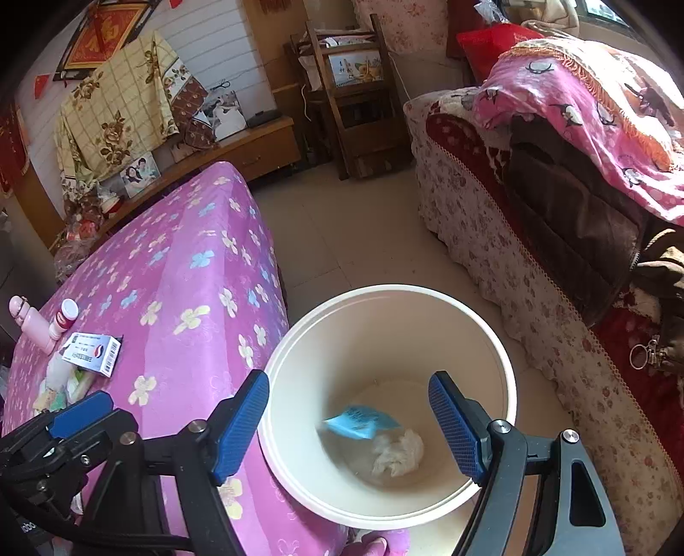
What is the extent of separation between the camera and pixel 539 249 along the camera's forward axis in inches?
12.64

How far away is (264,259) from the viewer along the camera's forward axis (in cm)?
57.2

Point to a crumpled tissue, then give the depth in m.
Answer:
[399,457], 0.373 m

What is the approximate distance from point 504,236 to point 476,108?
0.836 ft

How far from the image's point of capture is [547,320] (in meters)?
0.392

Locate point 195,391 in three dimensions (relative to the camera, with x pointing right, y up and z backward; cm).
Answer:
(-12.3, -7.4, -18.1)

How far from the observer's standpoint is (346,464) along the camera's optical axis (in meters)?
0.392

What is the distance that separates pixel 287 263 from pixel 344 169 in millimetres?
675

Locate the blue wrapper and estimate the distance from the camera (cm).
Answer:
[361, 421], 36.4 cm

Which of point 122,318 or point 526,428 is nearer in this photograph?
point 122,318

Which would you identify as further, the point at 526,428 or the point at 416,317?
the point at 526,428

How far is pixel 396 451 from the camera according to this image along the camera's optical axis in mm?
382

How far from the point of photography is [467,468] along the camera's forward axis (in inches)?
2.60

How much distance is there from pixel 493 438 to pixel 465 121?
55.0 centimetres

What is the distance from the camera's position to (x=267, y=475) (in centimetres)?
19.7

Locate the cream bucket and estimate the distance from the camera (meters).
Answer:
(299,337), 0.304 meters

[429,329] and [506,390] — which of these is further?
[429,329]

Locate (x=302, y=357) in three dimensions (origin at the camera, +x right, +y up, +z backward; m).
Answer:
(-0.054, -0.069, -0.319)

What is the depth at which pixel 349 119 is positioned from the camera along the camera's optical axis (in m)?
1.109

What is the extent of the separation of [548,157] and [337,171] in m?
1.332
